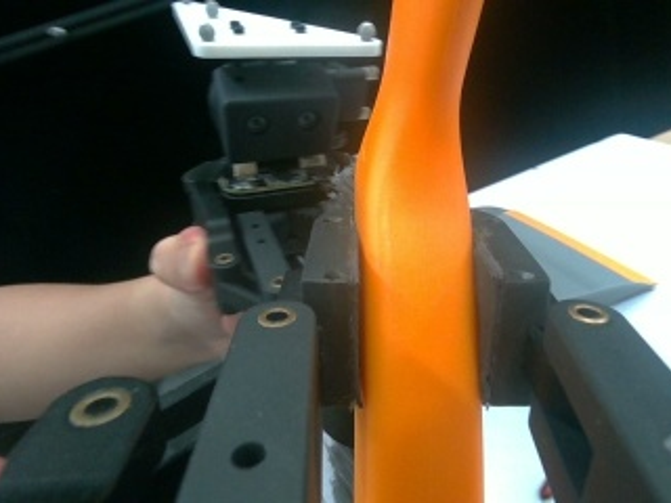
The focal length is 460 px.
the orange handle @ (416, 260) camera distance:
7.7 cm.
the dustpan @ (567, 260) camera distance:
36.4 cm.
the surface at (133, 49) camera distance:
84.2 cm.
